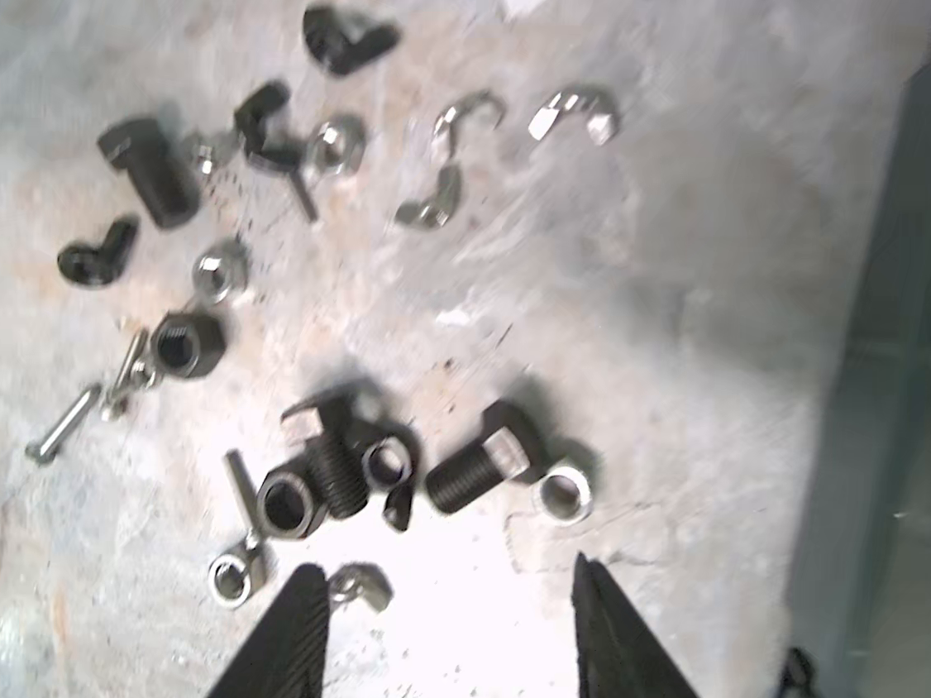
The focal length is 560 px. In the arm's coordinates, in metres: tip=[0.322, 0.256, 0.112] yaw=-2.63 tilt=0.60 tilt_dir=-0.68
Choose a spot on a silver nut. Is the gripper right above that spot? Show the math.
Silver nut: pixel (563, 494)
Where the gripper would land: (500, 469)
Offset right in the picture ≈ 0.021 m
Offset up in the picture ≈ -0.008 m
Picture right, in the arm's axes = (cos(yaw), sin(yaw)) = (cos(-2.63), sin(-2.63)) = (-0.872, -0.490)
Picture up, in the arm's axes = (-sin(yaw), cos(yaw)) = (0.490, -0.872)
Move = offset right * picture right + offset up * picture up = 0.021 * (-0.872, -0.490) + (-0.008) * (0.490, -0.872) = (-0.022, -0.003) m
New position = tip + move = (0.322, 0.256) + (-0.022, -0.003) = (0.300, 0.253) m
Distance to move = sqrt((-0.022)^2 + (-0.003)^2) = 0.022 m
Lined up (within 0.02 m)? 0.022 >= 0.02, so no
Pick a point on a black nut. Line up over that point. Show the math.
Black nut: pixel (188, 336)
Where the gripper would land: (500, 469)
Offset right in the picture ≈ -0.124 m
Offset up in the picture ≈ 0.040 m
Picture right, in the arm's axes = (cos(yaw), sin(yaw)) = (cos(-2.63), sin(-2.63)) = (-0.872, -0.490)
Picture up, in the arm's axes = (-sin(yaw), cos(yaw)) = (0.490, -0.872)
Move = offset right * picture right + offset up * picture up = -0.124 * (-0.872, -0.490) + 0.040 * (0.490, -0.872) = (0.128, 0.026) m
New position = tip + move = (0.322, 0.256) + (0.128, 0.026) = (0.450, 0.282) m
Distance to move = sqrt(0.128^2 + 0.026^2) = 0.131 m
Already lined up (within 0.02 m)? 0.131 >= 0.02, so no
